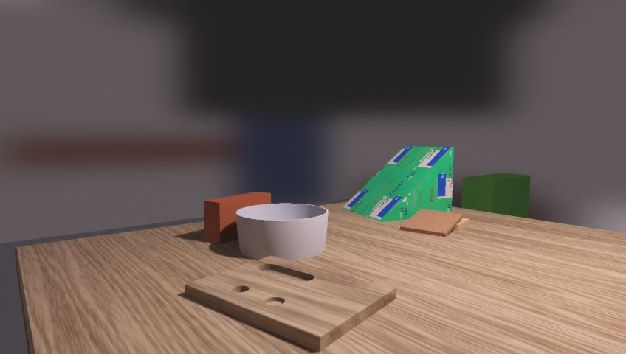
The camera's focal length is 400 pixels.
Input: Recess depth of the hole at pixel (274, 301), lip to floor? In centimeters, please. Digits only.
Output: 0.3
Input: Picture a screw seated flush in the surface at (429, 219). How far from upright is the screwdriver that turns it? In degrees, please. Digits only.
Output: 11
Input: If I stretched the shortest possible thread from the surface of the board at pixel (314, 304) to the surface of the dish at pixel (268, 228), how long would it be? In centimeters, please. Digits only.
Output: 1.1
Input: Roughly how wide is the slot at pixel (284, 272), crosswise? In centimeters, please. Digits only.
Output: 1.9
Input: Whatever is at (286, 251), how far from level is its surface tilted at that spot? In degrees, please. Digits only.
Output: 83
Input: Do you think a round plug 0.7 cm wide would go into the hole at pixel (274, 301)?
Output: yes
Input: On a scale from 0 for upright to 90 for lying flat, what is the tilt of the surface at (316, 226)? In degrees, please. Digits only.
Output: 3
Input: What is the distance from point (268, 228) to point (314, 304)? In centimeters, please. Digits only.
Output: 14.1
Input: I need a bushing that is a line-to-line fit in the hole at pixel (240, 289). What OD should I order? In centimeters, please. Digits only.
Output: 1.4
